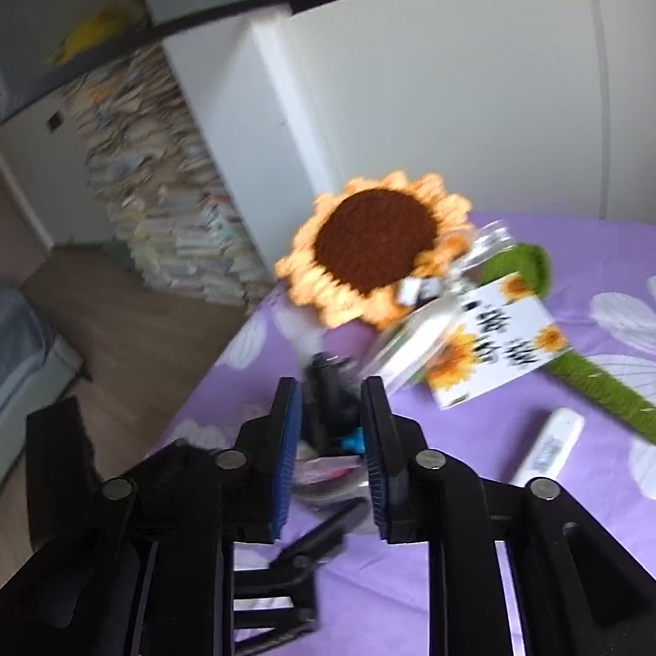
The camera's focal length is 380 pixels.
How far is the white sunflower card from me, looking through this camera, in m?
About 0.271 metres
